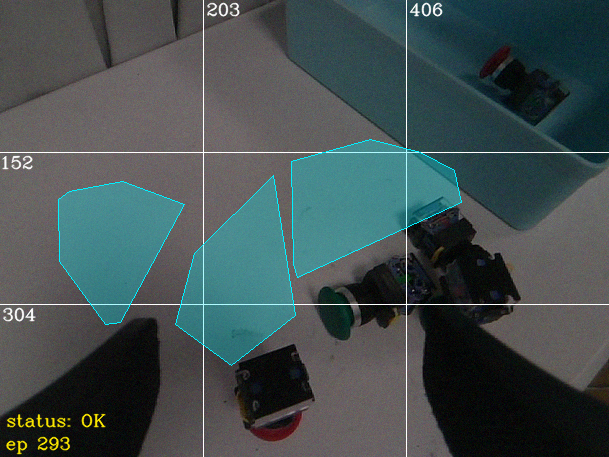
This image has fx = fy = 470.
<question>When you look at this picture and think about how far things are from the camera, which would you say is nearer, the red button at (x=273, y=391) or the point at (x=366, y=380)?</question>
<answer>red button at (x=273, y=391)</answer>
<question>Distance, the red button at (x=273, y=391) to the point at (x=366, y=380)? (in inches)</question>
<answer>4.1</answer>
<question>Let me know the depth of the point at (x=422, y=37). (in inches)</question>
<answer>19.7</answer>
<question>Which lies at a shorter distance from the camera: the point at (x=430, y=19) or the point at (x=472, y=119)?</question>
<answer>point at (x=472, y=119)</answer>
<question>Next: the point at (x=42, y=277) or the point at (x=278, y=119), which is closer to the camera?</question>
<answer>point at (x=42, y=277)</answer>
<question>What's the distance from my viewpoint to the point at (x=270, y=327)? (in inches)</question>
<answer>13.0</answer>
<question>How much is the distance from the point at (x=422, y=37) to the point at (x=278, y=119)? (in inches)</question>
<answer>7.5</answer>
